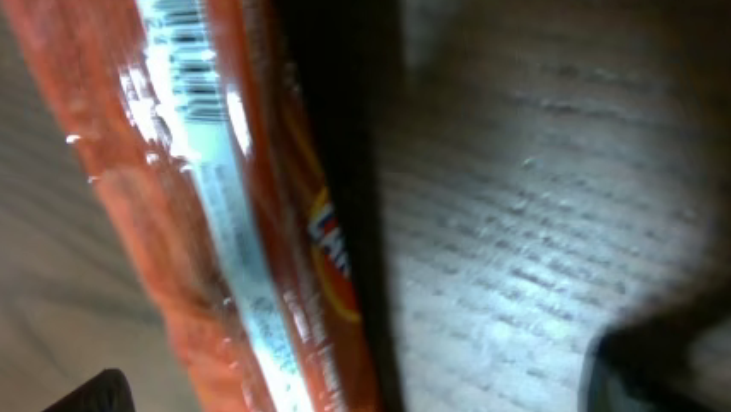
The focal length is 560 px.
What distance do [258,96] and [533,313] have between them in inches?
2.38

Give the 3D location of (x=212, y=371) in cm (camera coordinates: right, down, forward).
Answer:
(-2.9, 3.1, 10.4)

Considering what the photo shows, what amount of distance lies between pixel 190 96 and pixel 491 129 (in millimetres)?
46

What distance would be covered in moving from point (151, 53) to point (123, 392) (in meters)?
0.058

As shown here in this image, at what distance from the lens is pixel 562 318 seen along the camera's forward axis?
0.315 ft

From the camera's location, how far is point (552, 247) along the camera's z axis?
91mm

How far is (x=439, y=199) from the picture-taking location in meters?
0.097

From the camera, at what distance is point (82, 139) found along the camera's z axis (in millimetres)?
82

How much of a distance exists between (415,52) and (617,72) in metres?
0.030

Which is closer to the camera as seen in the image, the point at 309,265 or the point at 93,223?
the point at 309,265

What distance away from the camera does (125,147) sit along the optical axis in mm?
80

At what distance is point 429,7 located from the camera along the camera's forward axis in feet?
0.276

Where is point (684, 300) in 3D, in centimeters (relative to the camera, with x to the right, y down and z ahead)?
(4.8, 1.4, 8.5)

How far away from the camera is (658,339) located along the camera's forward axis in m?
0.090

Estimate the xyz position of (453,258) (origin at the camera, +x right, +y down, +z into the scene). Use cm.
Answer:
(1.6, 1.0, 10.2)

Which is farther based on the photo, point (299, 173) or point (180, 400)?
point (180, 400)

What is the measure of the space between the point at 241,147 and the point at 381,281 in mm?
47

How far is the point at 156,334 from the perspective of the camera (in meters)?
0.163

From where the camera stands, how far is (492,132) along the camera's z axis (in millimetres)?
88

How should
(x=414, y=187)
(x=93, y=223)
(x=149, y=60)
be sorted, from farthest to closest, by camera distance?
1. (x=93, y=223)
2. (x=414, y=187)
3. (x=149, y=60)

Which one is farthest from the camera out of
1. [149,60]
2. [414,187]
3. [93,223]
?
[93,223]

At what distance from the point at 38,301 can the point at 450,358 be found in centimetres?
15.6
